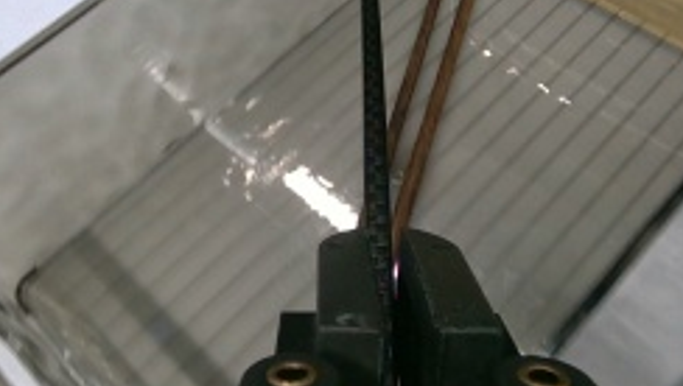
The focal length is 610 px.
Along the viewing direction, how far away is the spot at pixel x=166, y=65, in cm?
21.1 cm.
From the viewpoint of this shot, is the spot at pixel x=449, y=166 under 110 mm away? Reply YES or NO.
NO.
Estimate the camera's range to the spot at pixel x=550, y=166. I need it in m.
0.222 m.
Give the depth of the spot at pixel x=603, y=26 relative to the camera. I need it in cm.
25.0 cm.
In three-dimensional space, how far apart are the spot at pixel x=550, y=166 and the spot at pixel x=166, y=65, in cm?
14.0 cm.
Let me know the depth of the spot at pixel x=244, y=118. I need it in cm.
24.1 cm.
